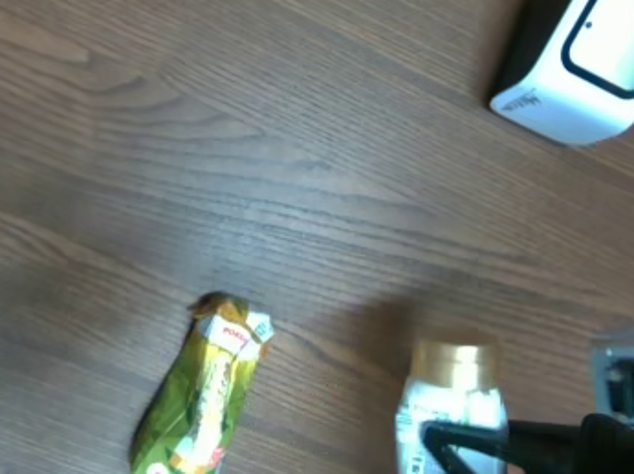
Tell me which way, left or right, the TCP should go for the yellow-green packet.
=> left
How far ahead of the fingertips, along the approach axis, is the yellow-green packet?
=> 21.7 centimetres
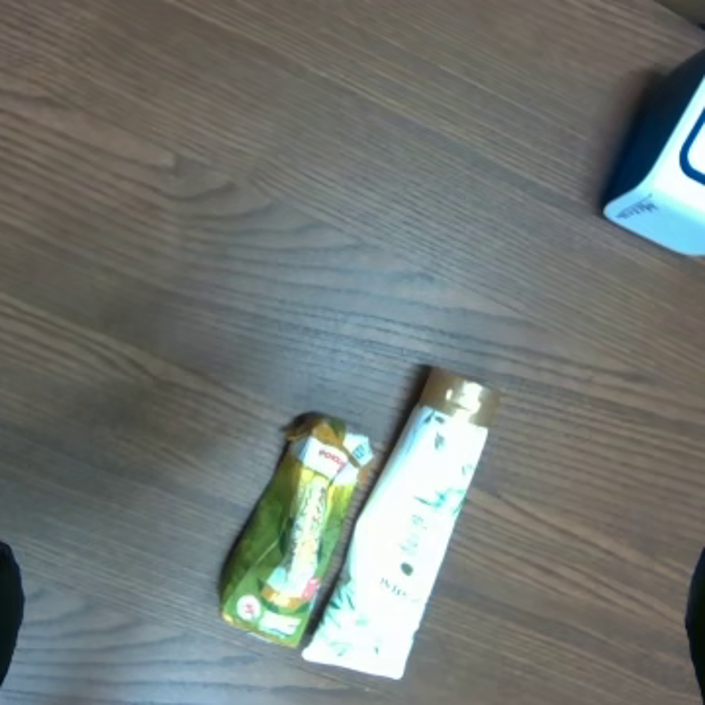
Tell me which way, left or right, the TCP should go for the packet near [282, 555].
=> left
How far ahead of the fingertips, along the approach axis, is the packet near [282, 555]?
=> 21.6 centimetres
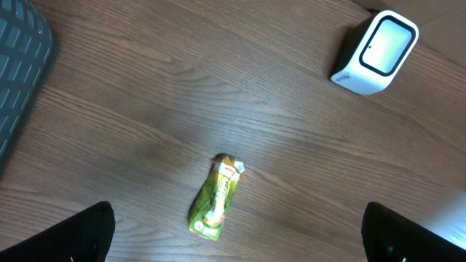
Tell me which way, left or right, the TCP should go for the yellow-green packet.
=> left
How far ahead of the fingertips, along the approach axis, is the yellow-green packet?
=> 22.2 centimetres
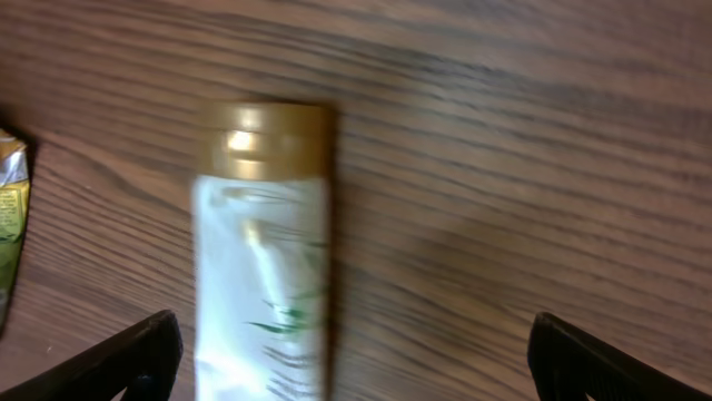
Tell me which way, left or right, the TCP should go for the tube near [260, 205].
=> left
How far ahead of the fingertips, along the approach axis, is the yellow-green packet?
=> 8.8 centimetres
